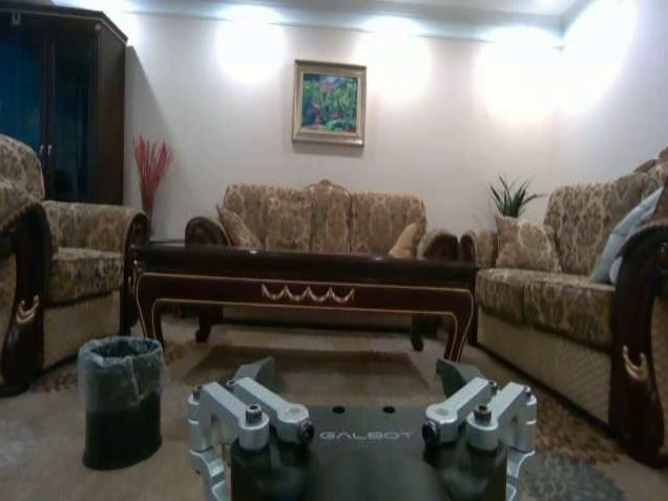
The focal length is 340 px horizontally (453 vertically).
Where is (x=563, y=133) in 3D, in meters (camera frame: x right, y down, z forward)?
(2.427, -0.924, 3.540)

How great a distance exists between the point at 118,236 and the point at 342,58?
254.6 centimetres

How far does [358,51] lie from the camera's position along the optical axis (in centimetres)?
364.0

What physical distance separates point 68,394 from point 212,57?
9.557 feet

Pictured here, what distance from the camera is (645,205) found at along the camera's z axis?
1455mm

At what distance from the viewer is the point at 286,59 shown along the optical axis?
3625mm

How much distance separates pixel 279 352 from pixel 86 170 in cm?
250.1

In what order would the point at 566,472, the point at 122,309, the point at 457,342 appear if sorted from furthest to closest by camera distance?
the point at 122,309
the point at 457,342
the point at 566,472

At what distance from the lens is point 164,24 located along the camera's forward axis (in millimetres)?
3592

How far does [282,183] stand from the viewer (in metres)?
3.638

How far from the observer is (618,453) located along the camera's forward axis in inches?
48.20

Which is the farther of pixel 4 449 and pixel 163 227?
pixel 163 227

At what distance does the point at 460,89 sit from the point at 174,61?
304.9cm

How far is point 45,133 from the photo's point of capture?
3195mm

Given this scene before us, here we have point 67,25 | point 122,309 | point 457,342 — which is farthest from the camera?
point 67,25

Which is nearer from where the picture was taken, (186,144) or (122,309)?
(122,309)

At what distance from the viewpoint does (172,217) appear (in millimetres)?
3601

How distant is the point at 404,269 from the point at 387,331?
1266 millimetres

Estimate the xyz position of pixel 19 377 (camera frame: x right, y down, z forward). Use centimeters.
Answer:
(-134.8, 41.0, 147.0)

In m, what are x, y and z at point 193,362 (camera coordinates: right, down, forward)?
(-0.796, 0.480, 1.939)

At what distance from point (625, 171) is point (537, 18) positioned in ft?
5.566

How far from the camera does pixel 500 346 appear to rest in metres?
2.106

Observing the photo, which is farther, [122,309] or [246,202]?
[246,202]
